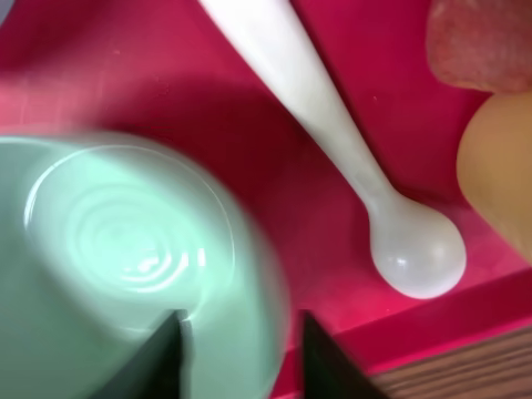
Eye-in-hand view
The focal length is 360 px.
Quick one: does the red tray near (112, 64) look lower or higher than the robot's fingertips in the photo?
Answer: Higher
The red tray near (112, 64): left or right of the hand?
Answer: Left
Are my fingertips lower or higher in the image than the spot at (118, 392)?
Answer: Higher
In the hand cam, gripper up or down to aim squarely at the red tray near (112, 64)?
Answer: Up
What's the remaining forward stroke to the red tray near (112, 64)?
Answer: 0.060 m
